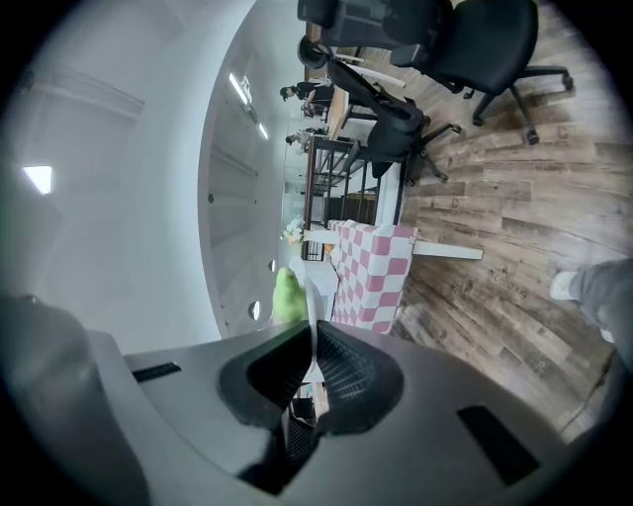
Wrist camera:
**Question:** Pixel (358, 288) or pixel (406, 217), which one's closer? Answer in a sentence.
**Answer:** Of pixel (406, 217) and pixel (358, 288), the lower depth value goes to pixel (358, 288).

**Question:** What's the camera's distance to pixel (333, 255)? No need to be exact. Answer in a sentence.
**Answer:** The picture puts pixel (333, 255) at a depth of 1.0 meters.

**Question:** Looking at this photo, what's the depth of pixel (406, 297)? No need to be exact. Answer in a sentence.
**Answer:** Relative to the camera, pixel (406, 297) sits at a depth of 1.2 meters.

